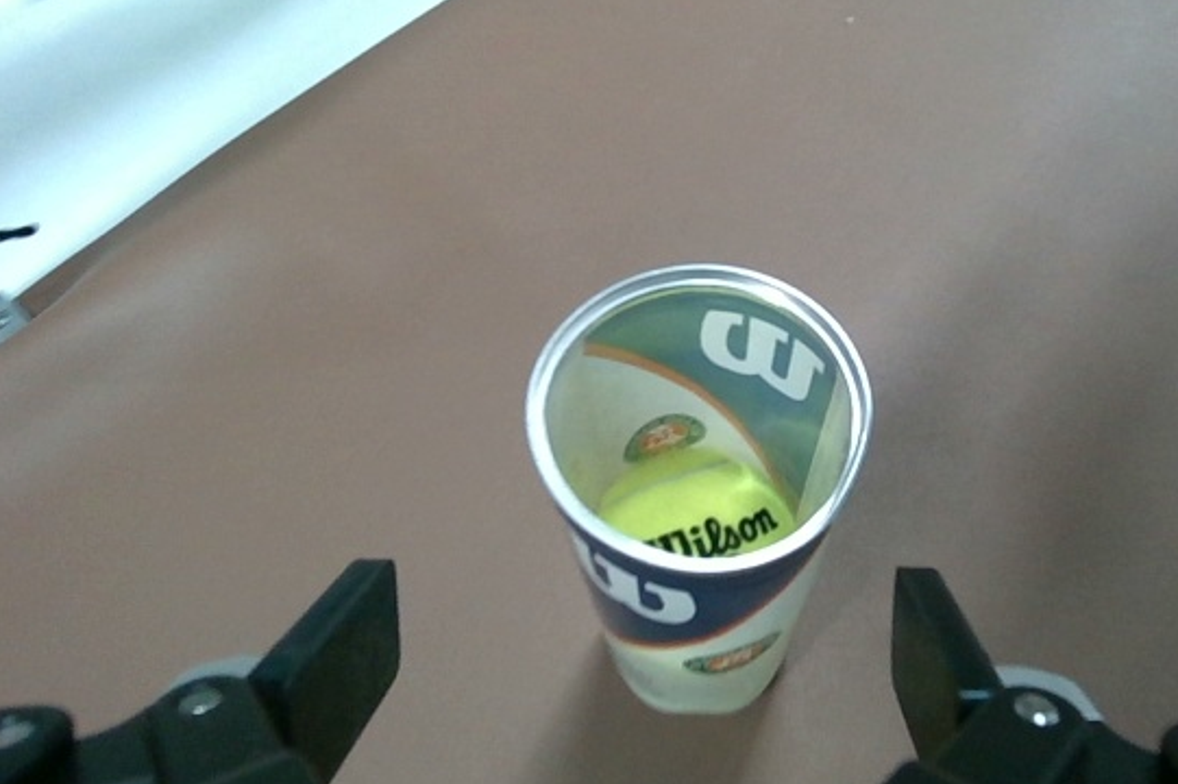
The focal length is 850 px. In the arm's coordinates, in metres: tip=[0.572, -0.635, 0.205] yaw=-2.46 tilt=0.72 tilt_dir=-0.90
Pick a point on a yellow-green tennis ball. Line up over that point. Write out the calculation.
Yellow-green tennis ball: at (689, 499)
Where the gripper would land: (674, 765)
Gap right in the picture: about 0.008 m
Gap up in the picture: about 0.059 m
Picture right, in the arm's axes = (cos(yaw), sin(yaw)) = (cos(-2.46), sin(-2.46)) = (-0.777, -0.630)
Picture up, in the arm's axes = (-sin(yaw), cos(yaw)) = (0.630, -0.777)
Move = gap right * picture right + gap up * picture up = 0.008 * (-0.777, -0.630) + 0.059 * (0.630, -0.777) = (0.031, -0.051) m
New position = tip + move = (0.572, -0.635) + (0.031, -0.051) = (0.603, -0.686) m
Distance to move = sqrt(0.031^2 + (-0.051)^2) = 0.060 m
Already lined up (within 0.02 m)? 0.060 >= 0.02, so no
